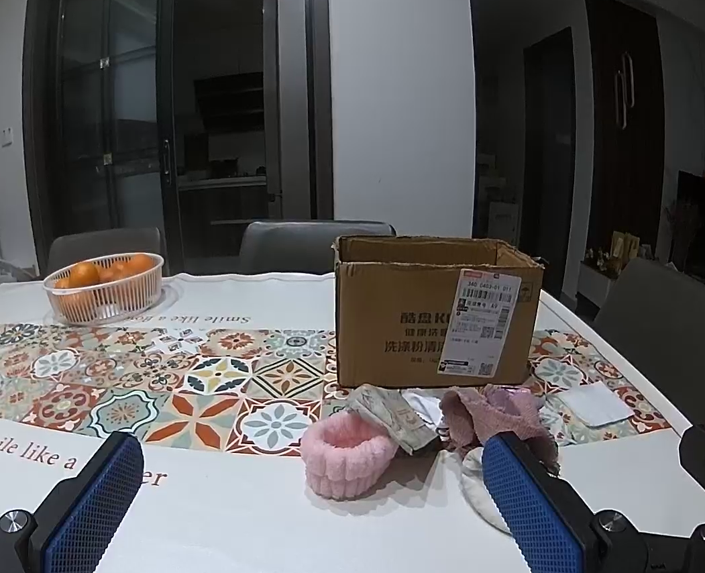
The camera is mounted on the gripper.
<question>Is it the spot at pixel (x=168, y=549) or the spot at pixel (x=382, y=159) that's farther from the camera? Answer in a sentence.</question>
<answer>Comparing the spot at pixel (x=168, y=549) with the spot at pixel (x=382, y=159), the object at greater depth is the spot at pixel (x=382, y=159).</answer>
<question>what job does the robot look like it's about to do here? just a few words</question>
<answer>sorting or packing small cloth items</answer>
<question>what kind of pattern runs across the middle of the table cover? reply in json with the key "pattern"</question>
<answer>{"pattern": "colorful floral and geometric tiles"}</answer>
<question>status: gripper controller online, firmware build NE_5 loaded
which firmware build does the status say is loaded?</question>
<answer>the loaded firmware build is NE_5.</answer>
<question>Calculate the distance from the open cardboard box at (x=435, y=310) to the folded white cloth at (x=596, y=404). A rough figure will do. Answer in a sentence.</question>
<answer>Between the open cardboard box at (x=435, y=310) and the folded white cloth at (x=596, y=404), the distance is 0.24 metres.</answer>
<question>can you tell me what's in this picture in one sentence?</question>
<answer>two blue-padded gripper fingers face a table with a cardboard box, a pile of small cloth items including a fluffy pink band, and a white basket of oranges, with chairs and a dark kitchen behind.</answer>
